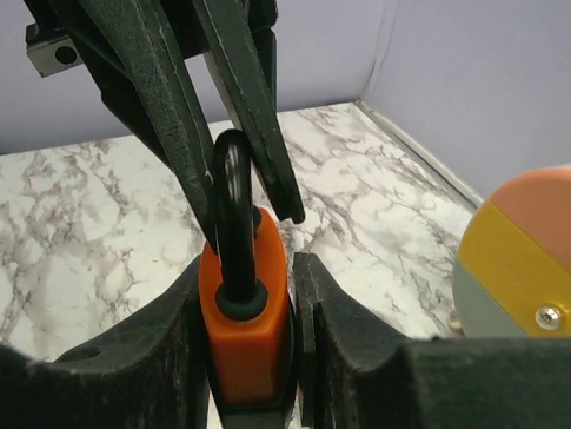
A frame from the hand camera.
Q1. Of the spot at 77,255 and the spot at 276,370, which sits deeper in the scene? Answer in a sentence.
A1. The spot at 77,255, it's more distant.

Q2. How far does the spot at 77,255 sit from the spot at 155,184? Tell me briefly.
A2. About 15.8 cm, straight-line.

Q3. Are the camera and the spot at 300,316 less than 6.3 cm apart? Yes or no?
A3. no

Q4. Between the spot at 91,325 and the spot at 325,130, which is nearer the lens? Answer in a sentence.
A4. Pretty sure it's the spot at 91,325.

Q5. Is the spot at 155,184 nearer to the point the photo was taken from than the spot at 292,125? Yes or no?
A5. yes

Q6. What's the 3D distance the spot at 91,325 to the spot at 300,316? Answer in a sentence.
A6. The distance is about 44.2 cm.

